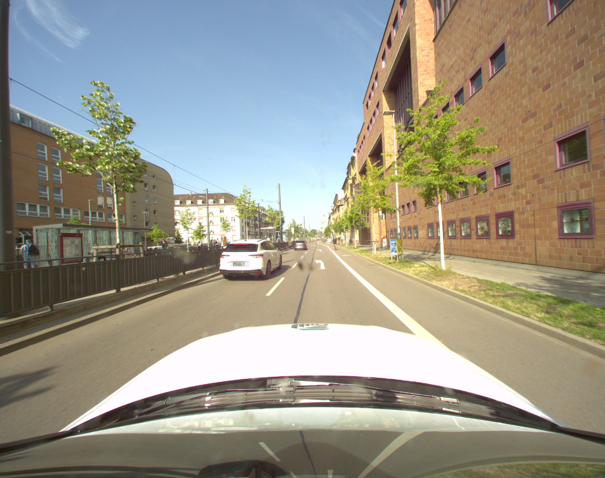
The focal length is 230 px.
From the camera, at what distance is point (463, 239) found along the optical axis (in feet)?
37.6

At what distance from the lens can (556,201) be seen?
6839 millimetres

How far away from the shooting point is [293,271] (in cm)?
1091

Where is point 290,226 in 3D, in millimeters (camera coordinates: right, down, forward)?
(-3743, -2502, 50750)

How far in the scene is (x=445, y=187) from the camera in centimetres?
850

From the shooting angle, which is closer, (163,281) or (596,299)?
(596,299)

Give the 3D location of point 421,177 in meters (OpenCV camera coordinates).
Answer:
(4.51, -2.36, 8.91)

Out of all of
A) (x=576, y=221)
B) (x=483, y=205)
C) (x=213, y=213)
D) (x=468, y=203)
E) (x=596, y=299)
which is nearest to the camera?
(x=596, y=299)

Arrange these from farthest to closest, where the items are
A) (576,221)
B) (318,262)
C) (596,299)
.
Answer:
(318,262), (576,221), (596,299)

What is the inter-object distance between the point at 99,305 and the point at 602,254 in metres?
12.3

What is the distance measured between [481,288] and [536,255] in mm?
3487

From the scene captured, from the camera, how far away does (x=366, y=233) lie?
40599mm

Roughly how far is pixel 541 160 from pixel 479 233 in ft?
12.6

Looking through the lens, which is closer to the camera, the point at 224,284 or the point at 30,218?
the point at 224,284

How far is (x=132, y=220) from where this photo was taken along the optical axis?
44.0 metres

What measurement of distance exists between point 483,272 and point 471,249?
3543 millimetres

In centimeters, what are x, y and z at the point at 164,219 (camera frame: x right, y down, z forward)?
(-3336, -430, 5312)

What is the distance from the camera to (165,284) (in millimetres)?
7305

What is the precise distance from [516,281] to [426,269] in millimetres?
3213

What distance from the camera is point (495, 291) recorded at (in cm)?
567

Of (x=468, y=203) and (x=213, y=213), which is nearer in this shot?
(x=468, y=203)

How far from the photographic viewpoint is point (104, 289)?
5382mm

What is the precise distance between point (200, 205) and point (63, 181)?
45099mm
